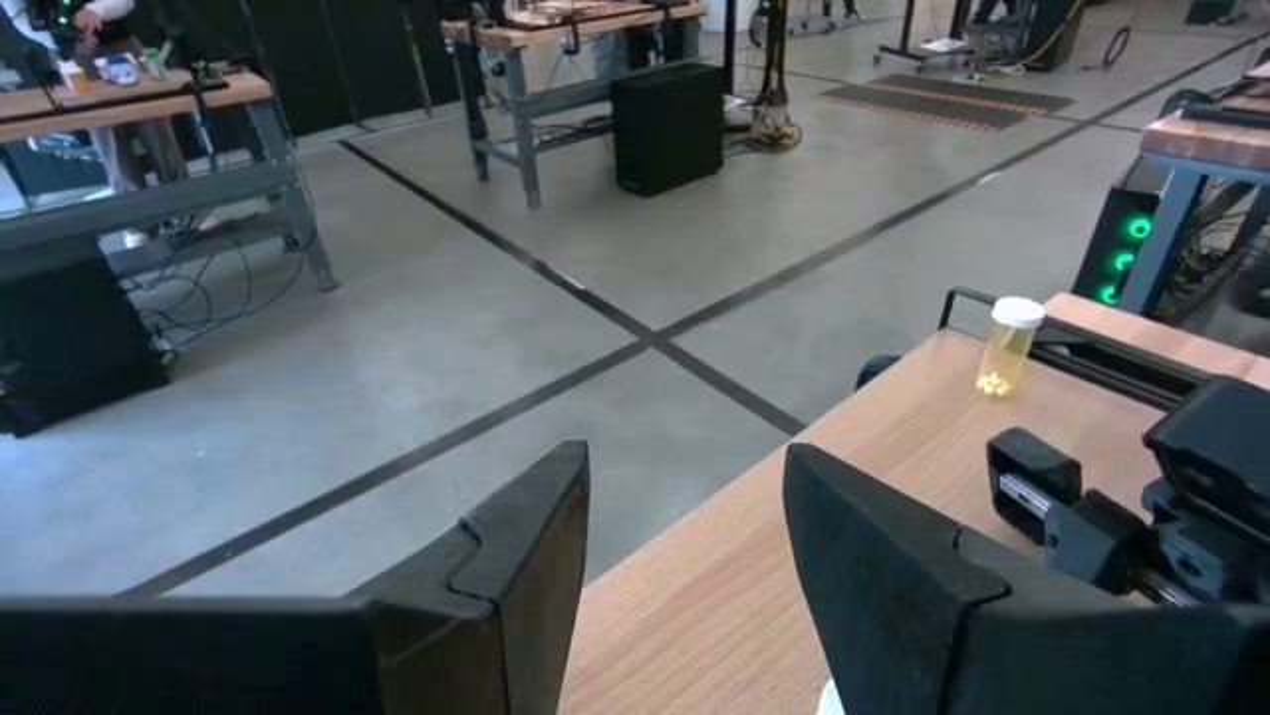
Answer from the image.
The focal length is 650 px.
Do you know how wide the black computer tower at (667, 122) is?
57.1cm
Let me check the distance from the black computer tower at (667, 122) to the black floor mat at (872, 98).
220.1cm
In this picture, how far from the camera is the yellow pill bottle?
38.0cm
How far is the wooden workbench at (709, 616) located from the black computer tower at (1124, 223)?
208.5cm
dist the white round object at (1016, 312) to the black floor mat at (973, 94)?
498.4cm
